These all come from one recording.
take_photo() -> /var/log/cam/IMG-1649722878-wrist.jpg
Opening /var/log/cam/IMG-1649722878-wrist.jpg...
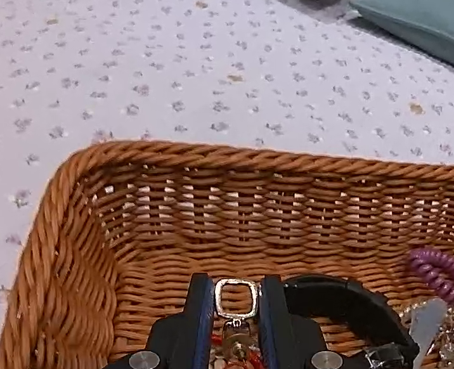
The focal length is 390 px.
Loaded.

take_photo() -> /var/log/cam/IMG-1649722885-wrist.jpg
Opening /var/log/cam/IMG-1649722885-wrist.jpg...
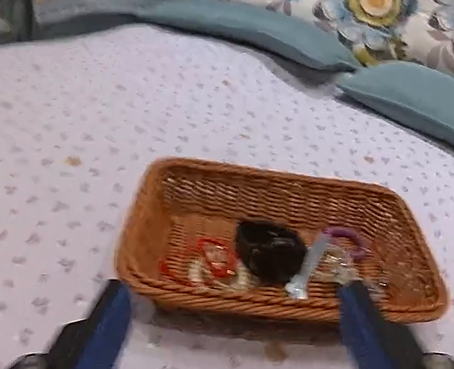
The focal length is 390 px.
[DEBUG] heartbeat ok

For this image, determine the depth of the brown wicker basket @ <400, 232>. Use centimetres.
39
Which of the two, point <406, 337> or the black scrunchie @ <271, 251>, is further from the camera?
black scrunchie @ <271, 251>
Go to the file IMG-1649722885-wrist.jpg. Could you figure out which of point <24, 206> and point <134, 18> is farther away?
point <134, 18>
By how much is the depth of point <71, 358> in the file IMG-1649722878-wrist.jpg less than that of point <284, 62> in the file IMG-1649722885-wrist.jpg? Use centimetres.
79
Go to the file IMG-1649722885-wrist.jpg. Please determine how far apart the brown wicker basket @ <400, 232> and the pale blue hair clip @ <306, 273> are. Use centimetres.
12
